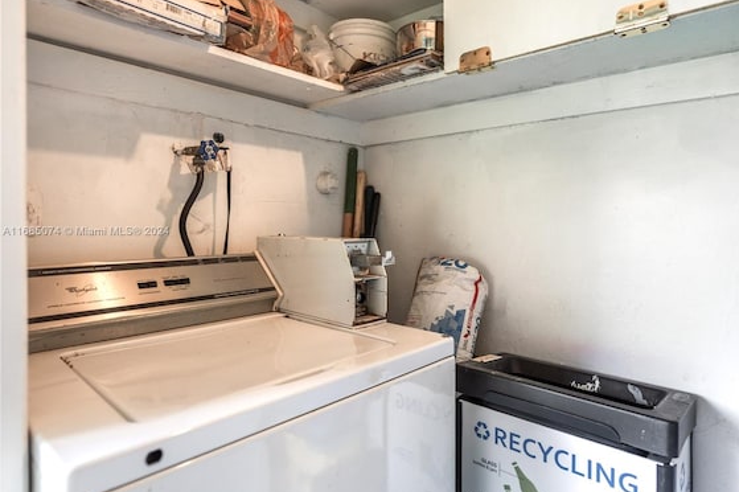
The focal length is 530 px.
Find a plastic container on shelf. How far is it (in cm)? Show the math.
Pixel: (362, 42)
Endpoints: (331, 42), (395, 42)
Size in the image = 395 − 331 = 64 px
Physical size ≈ 26.8 cm
Distance from the camera = focal length × physical size / size in the image = 530 × 26.8 / 64 = 221.9 cm
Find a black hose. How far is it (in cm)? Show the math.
Pixel: (188, 210)
Endpoints: (185, 253), (200, 168)
Size in the image = √((200 − 185)² + (253 − 168)²) = 86 px
Physical size ≈ 31.7 cm
Distance from the camera = focal length × physical size / size in the image = 530 × 31.7 / 86 = 195.4 cm
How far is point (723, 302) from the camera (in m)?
1.708
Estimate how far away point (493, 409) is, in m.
1.795
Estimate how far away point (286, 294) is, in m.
1.955
